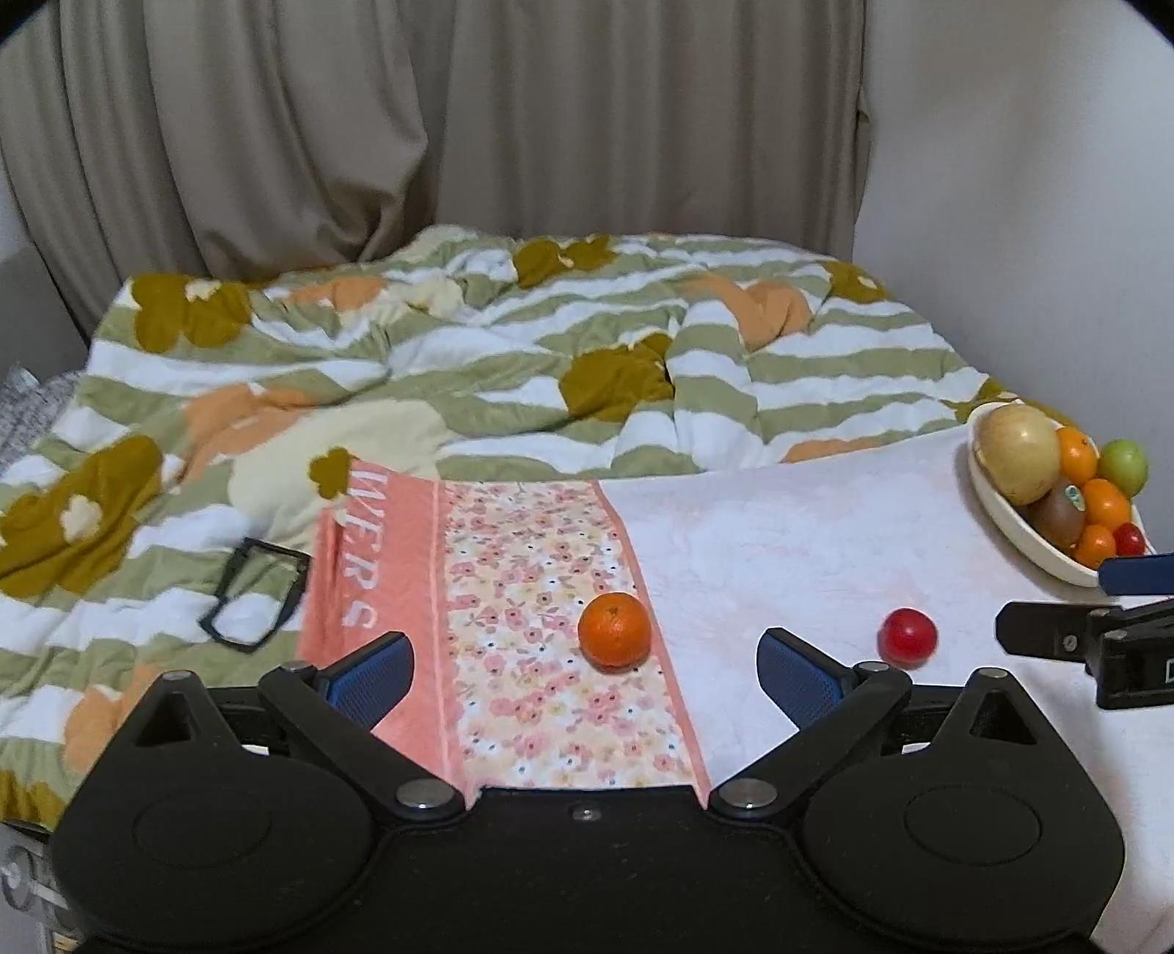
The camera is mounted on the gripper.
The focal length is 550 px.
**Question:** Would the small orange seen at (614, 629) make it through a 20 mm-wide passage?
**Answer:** No.

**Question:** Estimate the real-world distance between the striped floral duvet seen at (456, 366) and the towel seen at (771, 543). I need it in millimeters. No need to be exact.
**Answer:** 583

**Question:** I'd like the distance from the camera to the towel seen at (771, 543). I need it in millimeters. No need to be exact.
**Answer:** 319

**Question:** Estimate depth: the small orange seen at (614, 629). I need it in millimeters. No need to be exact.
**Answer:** 253

